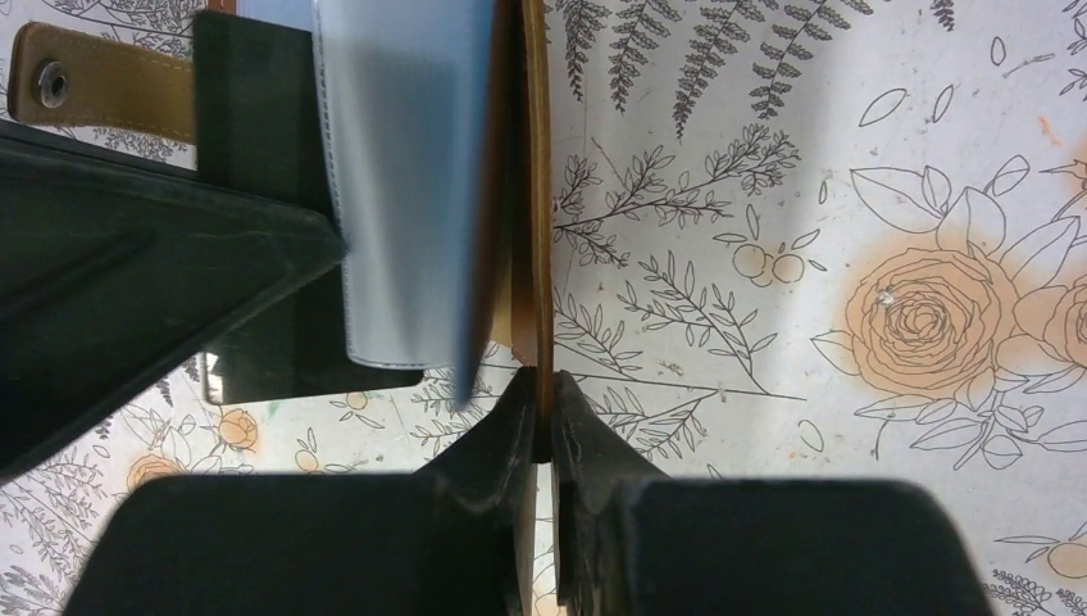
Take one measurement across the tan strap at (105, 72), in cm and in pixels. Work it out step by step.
True size ≈ 1.8 cm
Edges: (100, 125), (109, 42)
Size in pixels = sqrt((109 - 100)^2 + (125 - 42)^2) = 83 px
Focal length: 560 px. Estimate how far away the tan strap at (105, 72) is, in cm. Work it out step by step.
Depth = focal length * true size / size in pixels = 560 * 1.8 / 83 = 12.1 cm
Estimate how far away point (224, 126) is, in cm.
11.0
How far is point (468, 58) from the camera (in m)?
0.111
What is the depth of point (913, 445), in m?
0.155
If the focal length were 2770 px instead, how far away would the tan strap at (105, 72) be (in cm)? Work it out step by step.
Depth = focal length * true size / size in pixels = 2770 * 1.8 / 83 = 60.1 cm
